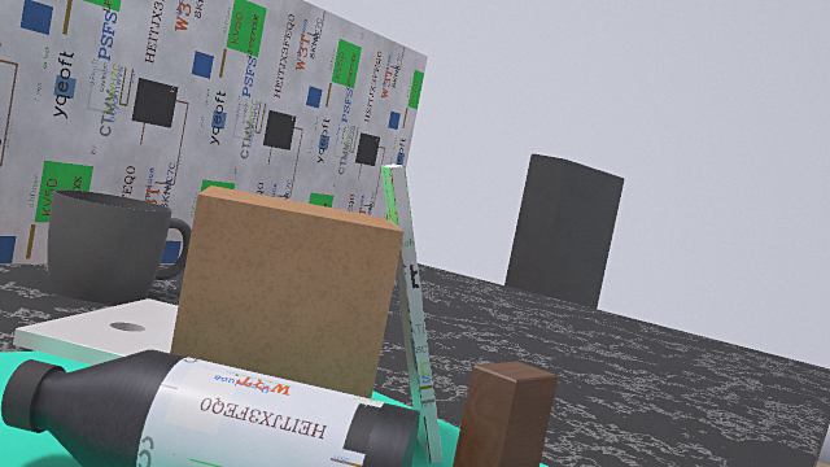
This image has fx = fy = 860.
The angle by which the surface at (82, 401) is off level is 68 degrees.
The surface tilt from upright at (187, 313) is 0 degrees.
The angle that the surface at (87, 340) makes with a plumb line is 88 degrees.
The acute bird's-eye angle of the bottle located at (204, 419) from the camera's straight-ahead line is 83 degrees.
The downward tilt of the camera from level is 4 degrees.
